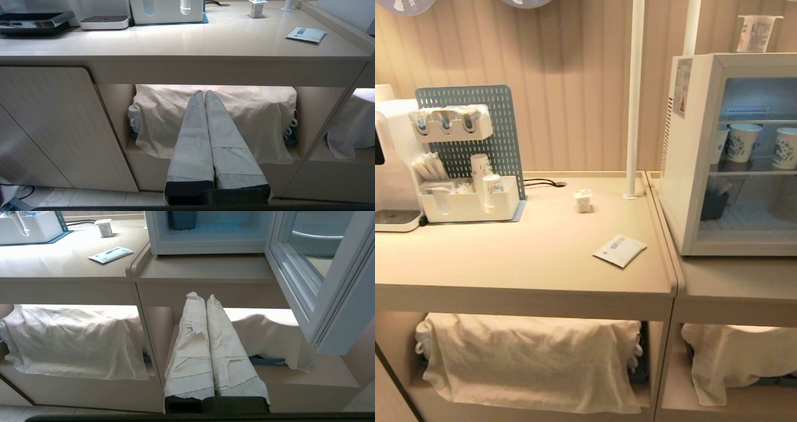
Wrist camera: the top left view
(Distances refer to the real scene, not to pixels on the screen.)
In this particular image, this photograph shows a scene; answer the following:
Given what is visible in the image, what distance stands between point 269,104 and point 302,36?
29.4 centimetres

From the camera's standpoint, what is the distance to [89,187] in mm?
1173

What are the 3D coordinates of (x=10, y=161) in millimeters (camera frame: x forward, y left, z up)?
(1035, 964, -292)

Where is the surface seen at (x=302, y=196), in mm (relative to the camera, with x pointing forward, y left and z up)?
(1077, -664, -508)

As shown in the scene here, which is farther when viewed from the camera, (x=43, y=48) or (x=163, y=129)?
(x=163, y=129)

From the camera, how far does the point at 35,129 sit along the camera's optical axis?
830mm

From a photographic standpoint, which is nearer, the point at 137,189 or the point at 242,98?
the point at 242,98

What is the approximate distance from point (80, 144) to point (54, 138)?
0.118 metres

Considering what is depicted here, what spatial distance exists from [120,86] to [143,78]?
251 millimetres

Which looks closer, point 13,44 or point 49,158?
point 13,44

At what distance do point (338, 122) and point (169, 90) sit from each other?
0.803 metres

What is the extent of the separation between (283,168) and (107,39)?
945 mm

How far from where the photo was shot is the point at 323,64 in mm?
536

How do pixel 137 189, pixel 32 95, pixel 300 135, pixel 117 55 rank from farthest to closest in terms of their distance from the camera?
pixel 137 189 > pixel 300 135 > pixel 32 95 > pixel 117 55

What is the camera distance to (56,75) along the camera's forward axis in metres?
0.630

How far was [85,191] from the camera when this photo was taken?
119.7 centimetres

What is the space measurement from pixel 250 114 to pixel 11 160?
127.2cm

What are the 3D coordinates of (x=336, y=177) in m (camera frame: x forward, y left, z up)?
(0.923, -0.736, -0.341)

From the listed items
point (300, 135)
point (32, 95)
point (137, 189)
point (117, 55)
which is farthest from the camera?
point (137, 189)

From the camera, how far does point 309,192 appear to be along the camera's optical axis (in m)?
1.041

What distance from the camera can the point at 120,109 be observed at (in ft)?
2.730

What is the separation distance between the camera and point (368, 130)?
815mm

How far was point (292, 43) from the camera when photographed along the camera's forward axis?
594 millimetres
